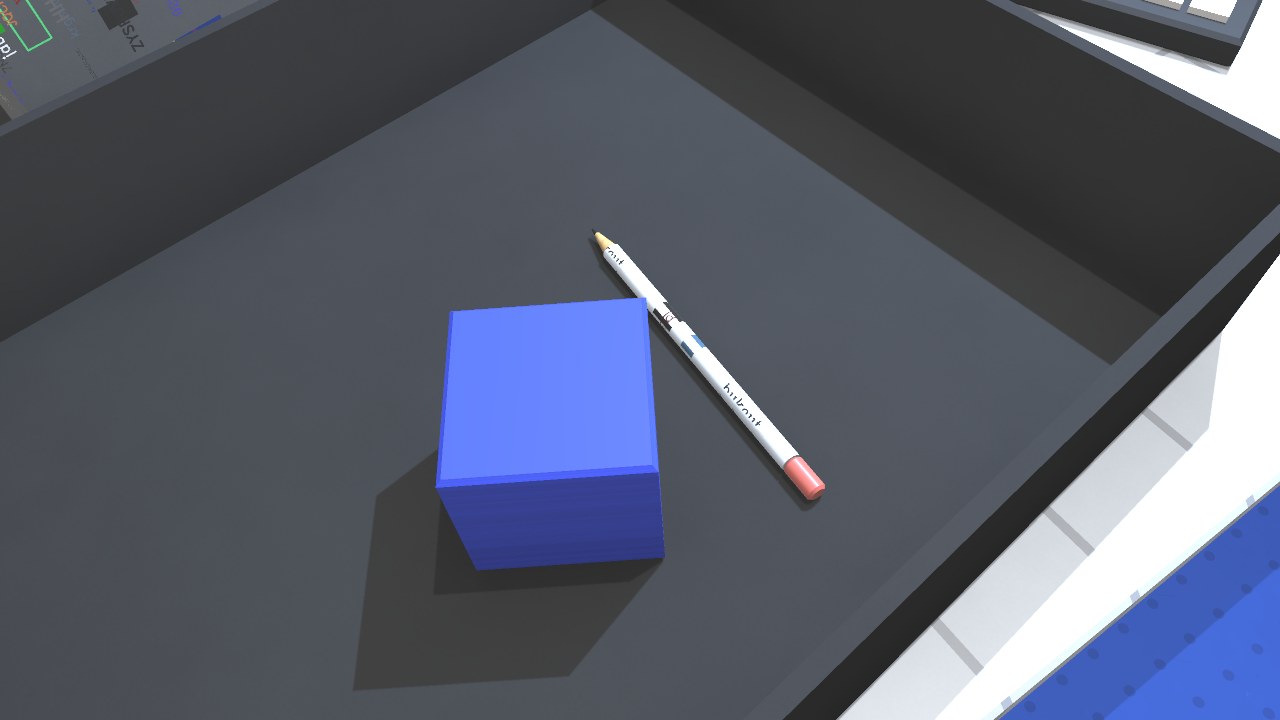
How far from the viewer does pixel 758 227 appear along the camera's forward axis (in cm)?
36.5

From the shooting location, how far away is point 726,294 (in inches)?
13.68

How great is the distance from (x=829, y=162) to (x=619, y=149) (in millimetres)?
86

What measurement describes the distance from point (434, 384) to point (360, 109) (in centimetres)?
13.7

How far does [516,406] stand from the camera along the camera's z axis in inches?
10.09

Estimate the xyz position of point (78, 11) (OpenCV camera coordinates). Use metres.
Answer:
(-0.200, -0.124, 0.339)

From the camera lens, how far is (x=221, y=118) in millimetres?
357

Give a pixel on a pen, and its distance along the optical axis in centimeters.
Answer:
(714,372), 32.0 centimeters

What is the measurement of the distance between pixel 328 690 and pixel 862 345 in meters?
0.202

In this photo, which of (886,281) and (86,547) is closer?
(86,547)

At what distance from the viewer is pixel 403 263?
364 mm

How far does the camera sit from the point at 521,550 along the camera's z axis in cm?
28.0

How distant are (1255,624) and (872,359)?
1081mm

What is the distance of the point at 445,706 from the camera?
0.269 meters

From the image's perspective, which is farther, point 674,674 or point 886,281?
point 886,281

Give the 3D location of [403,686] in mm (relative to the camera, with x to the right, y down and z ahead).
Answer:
(-68, 93, 272)

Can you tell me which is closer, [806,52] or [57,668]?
[57,668]

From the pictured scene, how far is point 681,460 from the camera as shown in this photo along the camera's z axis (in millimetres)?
309
